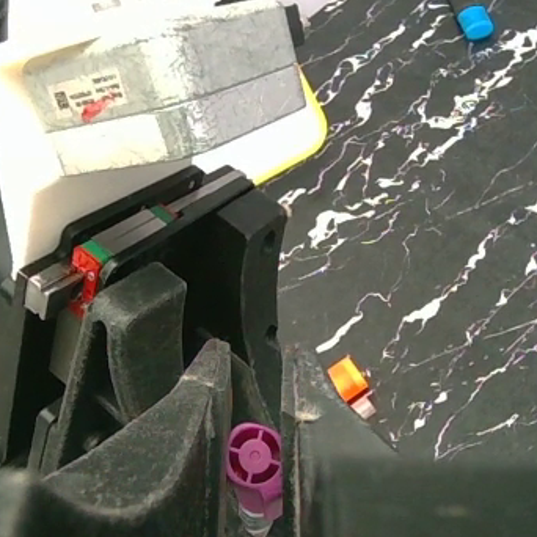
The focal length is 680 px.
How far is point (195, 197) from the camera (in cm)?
18.1
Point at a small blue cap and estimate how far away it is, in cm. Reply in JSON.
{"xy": [476, 25], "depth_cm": 63.5}
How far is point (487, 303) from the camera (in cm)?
46.9
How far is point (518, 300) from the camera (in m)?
0.463
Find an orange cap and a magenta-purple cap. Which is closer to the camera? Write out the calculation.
Orange cap: pixel (350, 376), depth ≈ 45.6 cm
Magenta-purple cap: pixel (253, 473), depth ≈ 12.8 cm
Comparison: 12.8 < 45.6
Answer: magenta-purple cap
